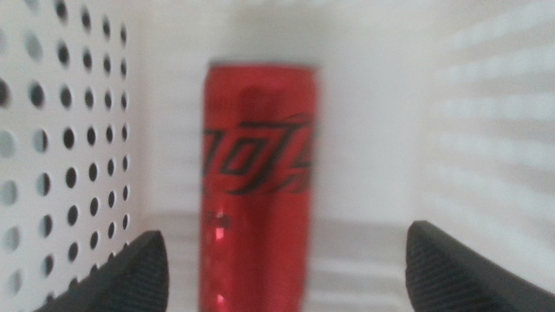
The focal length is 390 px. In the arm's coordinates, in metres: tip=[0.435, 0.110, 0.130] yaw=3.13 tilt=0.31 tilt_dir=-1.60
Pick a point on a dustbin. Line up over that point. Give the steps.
Dustbin: pixel (52, 130)
Spot straight below the gripper: (284, 199)
Offset right in the image ≈ -0.087 m
Offset up in the image ≈ 0.041 m
Image right, in the arm's axes = (cos(yaw), sin(yaw)) = (cos(3.13), sin(3.13)) = (-1.000, 0.012)
Image up, in the arm's axes = (-sin(yaw), cos(yaw)) = (-0.012, -1.000)
Move = offset right * image right + offset up * image up = -0.087 * (-1.000, 0.012) + 0.041 * (-0.012, -1.000) = (0.087, -0.042) m
Target = tip + move = (0.435, 0.110) + (0.087, -0.042) = (0.522, 0.068) m
Distance to move = sqrt(0.087^2 + (-0.042)^2) = 0.097 m
Already lined up (within 0.02 m)? 0.097 >= 0.02, so no
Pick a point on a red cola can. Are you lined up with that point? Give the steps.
Red cola can: pixel (256, 187)
Spot straight below the gripper: (284, 199)
Offset right in the image ≈ -0.013 m
Offset up in the image ≈ 0.013 m
Image right, in the arm's axes = (cos(yaw), sin(yaw)) = (cos(3.13), sin(3.13)) = (-1.000, 0.012)
Image up, in the arm's axes = (-sin(yaw), cos(yaw)) = (-0.012, -1.000)
Move = offset right * image right + offset up * image up = -0.013 * (-1.000, 0.012) + 0.013 * (-0.012, -1.000) = (0.013, -0.013) m
Target = tip + move = (0.435, 0.110) + (0.013, -0.013) = (0.448, 0.097) m
Distance to move = sqrt(0.013^2 + (-0.013)^2) = 0.018 m
Lined up (within 0.02 m)? 0.018 < 0.02, so yes
